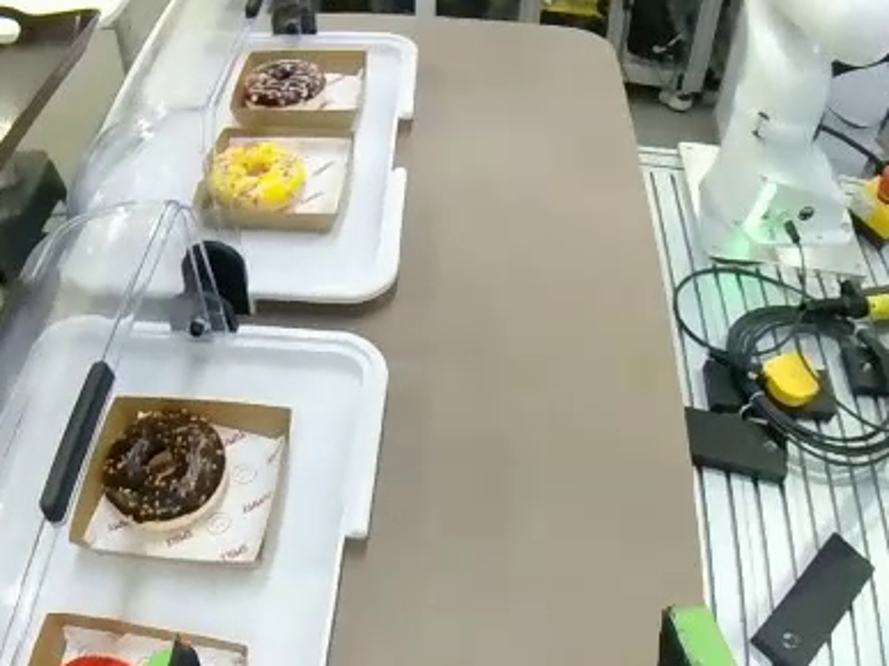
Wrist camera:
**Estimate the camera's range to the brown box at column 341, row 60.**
0.93 meters

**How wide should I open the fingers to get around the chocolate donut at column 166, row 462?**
0.09 meters

